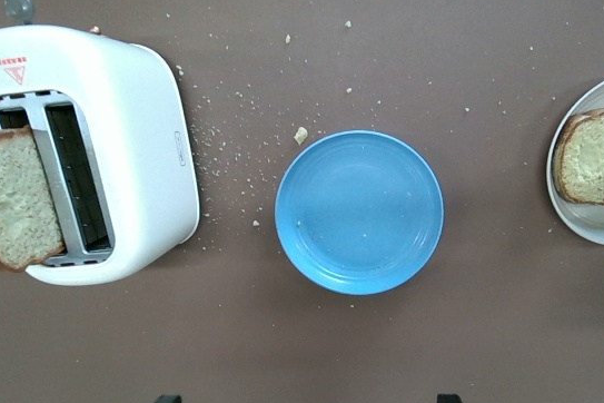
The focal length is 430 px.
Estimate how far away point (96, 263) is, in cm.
39.0
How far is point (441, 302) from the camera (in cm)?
56.1
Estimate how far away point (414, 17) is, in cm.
46.6
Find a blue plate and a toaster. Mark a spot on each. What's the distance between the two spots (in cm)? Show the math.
Blue plate: at (358, 202), depth ≈ 52.2 cm
Toaster: at (98, 101), depth ≈ 35.0 cm
Difference in the image plane ≈ 23.1 cm
Depth difference = 52.2 − 35.0 = 17.2 cm
Total distance = √(difference in the image plane² + depth difference²) = √(23.1² + 17.2²) = 28.8 cm
